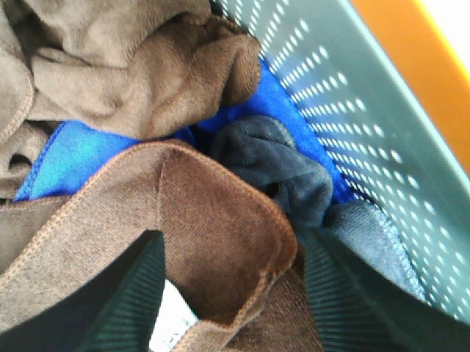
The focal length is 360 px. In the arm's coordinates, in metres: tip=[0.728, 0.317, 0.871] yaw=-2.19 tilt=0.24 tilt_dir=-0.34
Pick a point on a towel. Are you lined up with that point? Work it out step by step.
Towel: pixel (205, 209)
Going straight down, the gripper lands at: (237, 219)
Offset right in the image ≈ -0.015 m
Offset up in the image ≈ 0.003 m
Image right, in the arm's axes = (cos(yaw), sin(yaw)) = (cos(-2.19), sin(-2.19)) = (-0.580, -0.814)
Image up, in the arm's axes = (-sin(yaw), cos(yaw)) = (0.814, -0.580)
Move = offset right × image right + offset up × image up = -0.015 × (-0.580, -0.814) + 0.003 × (0.814, -0.580) = (0.011, 0.010) m
Goal = tip + move = (0.728, 0.317) + (0.011, 0.010) = (0.739, 0.327) m
Distance to move = √(0.011² + 0.010²) = 0.015 m
Lined up (within 0.02 m)? 0.015 < 0.02, so yes
